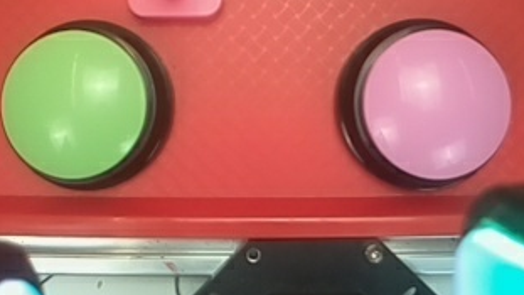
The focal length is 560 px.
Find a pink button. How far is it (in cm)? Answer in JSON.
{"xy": [435, 88], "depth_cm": 26.0}
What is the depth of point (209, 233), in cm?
27.5
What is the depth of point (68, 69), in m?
0.259
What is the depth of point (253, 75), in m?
0.293
